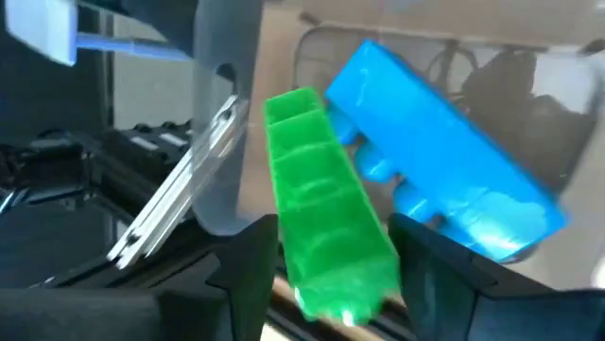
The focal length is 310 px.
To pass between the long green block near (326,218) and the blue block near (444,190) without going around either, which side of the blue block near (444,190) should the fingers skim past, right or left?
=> left
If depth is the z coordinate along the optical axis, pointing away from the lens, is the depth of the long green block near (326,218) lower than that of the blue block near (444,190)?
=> yes
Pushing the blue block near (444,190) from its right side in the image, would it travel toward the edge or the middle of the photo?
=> the middle
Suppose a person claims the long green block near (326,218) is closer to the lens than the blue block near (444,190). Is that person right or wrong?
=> right
